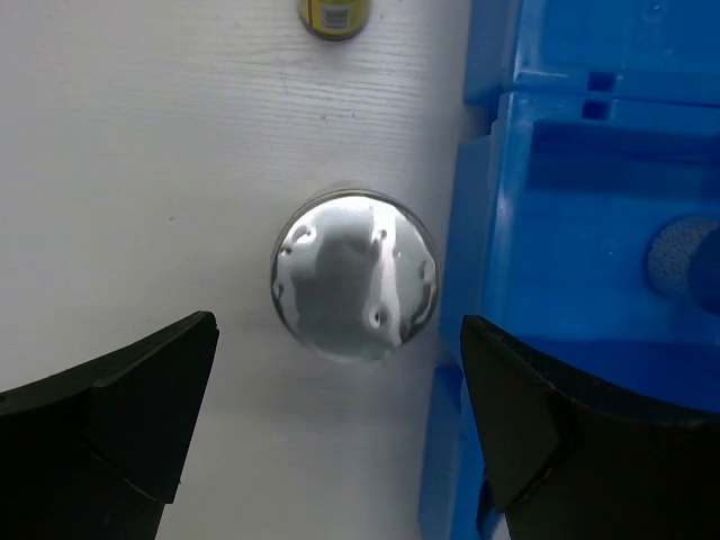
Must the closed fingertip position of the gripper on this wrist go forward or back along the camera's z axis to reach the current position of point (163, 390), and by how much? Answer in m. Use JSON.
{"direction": "back", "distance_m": 0.038}

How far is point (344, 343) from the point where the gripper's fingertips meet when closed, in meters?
0.008

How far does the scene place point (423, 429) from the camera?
1.066ft

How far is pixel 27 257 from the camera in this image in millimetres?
287

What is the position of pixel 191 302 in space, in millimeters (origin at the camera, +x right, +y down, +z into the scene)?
(-108, 19, 297)

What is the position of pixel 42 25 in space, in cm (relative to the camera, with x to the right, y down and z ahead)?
(-18.3, -14.7, 25.8)

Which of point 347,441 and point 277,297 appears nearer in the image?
point 277,297

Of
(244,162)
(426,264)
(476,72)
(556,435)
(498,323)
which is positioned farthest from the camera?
(244,162)

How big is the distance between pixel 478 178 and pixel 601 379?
0.531 feet

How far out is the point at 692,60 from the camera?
17.9 cm

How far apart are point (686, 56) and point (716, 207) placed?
16.5 centimetres

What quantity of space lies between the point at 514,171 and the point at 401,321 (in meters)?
0.082

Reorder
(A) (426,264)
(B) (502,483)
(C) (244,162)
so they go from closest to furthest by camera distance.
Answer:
(B) (502,483)
(A) (426,264)
(C) (244,162)

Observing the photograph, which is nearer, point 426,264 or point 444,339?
point 426,264

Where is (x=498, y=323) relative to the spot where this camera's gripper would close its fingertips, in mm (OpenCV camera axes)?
(69, 5, 42)

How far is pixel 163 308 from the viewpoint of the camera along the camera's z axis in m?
0.298

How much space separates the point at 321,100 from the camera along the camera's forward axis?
0.896ft

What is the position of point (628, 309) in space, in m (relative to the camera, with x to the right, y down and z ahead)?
(0.195, 0.025, 0.308)

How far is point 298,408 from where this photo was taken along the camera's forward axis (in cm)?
31.7

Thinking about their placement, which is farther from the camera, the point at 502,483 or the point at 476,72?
the point at 476,72

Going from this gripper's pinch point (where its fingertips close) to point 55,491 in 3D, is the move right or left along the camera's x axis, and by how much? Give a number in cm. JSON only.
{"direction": "left", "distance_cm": 4.3}

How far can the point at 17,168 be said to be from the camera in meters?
0.275

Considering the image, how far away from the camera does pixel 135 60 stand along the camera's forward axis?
26.4cm

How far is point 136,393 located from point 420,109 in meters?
0.239

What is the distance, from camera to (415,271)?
0.478 feet

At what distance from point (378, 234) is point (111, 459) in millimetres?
93

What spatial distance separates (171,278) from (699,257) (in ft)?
1.072
